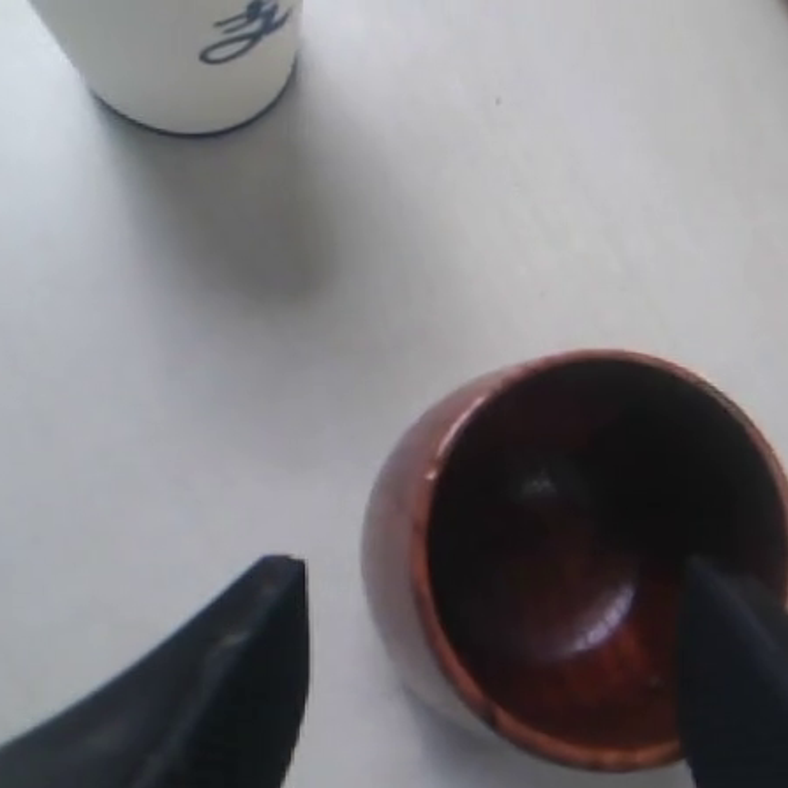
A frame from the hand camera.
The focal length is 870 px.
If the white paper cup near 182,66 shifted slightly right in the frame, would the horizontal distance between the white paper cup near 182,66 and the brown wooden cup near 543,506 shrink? yes
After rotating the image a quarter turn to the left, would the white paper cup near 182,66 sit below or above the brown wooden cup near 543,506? below
